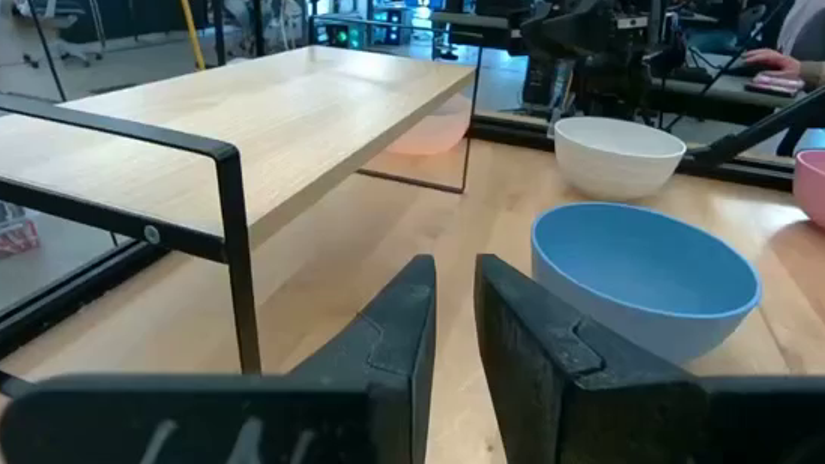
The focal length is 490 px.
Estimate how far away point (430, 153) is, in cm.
70.1
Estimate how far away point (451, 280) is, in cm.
43.4
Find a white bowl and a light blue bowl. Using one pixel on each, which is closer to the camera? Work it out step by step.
White bowl: pixel (618, 155), depth ≈ 54.1 cm
Light blue bowl: pixel (652, 277), depth ≈ 39.7 cm
Compare the depths: 39.7 < 54.1
Closer to the camera: light blue bowl
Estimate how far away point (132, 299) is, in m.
0.376
